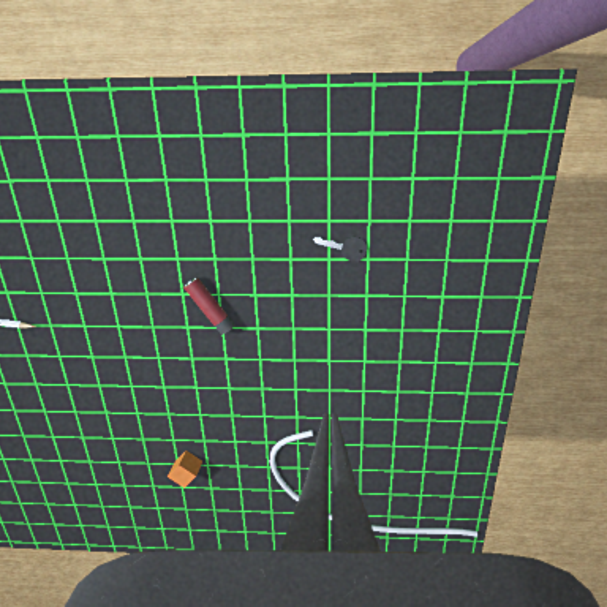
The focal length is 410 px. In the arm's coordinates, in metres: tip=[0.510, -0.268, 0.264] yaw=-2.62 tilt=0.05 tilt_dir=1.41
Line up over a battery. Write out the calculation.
Battery: pixel (209, 305)
Where the gripper would land: (338, 241)
Gap right in the picture ≈ -0.135 m
Gap up in the picture ≈ -0.065 m
Picture right, in the arm's axes = (cos(yaw), sin(yaw)) = (cos(-2.62), sin(-2.62)) = (-0.867, -0.498)
Picture up, in the arm's axes = (-sin(yaw), cos(yaw)) = (0.498, -0.867)
Move = gap right · picture right + gap up · picture up = -0.135 · (-0.867, -0.498) + (-0.065) · (0.498, -0.867) = (0.085, 0.124) m
Target = tip + move = (0.510, -0.268) + (0.085, 0.124) = (0.595, -0.144) m
Length of the move = √(0.085² + 0.124²) = 0.150 m
Lined up already (within 0.02 m)? 0.150 ≥ 0.02, so no
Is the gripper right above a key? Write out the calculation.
Key: pixel (346, 247)
Where the gripper would land: (338, 241)
Gap right in the picture ≈ 0.008 m
Gap up in the picture ≈ -0.006 m
Picture right, in the arm's axes = (cos(yaw), sin(yaw)) = (cos(-2.62), sin(-2.62)) = (-0.867, -0.498)
Picture up, in the arm's axes = (-sin(yaw), cos(yaw)) = (0.498, -0.867)
Move = gap right · picture right + gap up · picture up = 0.008 · (-0.867, -0.498) + (-0.006) · (0.498, -0.867) = (-0.010, 0.001) m
Target = tip + move = (0.510, -0.268) + (-0.010, 0.001) = (0.500, -0.267) m
Length of the move = √((-0.010)² + 0.001²) = 0.010 m
Lined up (within 0.02 m)? 0.010 < 0.02, so yes
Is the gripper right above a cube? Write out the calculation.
Cube: pixel (185, 468)
Where the gripper would land: (338, 241)
Gap right in the picture ≈ -0.188 m
Gap up in the picture ≈ -0.281 m
Picture right, in the arm's axes = (cos(yaw), sin(yaw)) = (cos(-2.62), sin(-2.62)) = (-0.867, -0.498)
Picture up, in the arm's axes = (-sin(yaw), cos(yaw)) = (0.498, -0.867)
Move = gap right · picture right + gap up · picture up = -0.188 · (-0.867, -0.498) + (-0.281) · (0.498, -0.867) = (0.023, 0.337) m
Target = tip + move = (0.510, -0.268) + (0.023, 0.337) = (0.533, 0.069) m
Length of the move = √(0.023² + 0.337²) = 0.338 m
Lined up (within 0.02 m)? 0.338 ≥ 0.02, so no
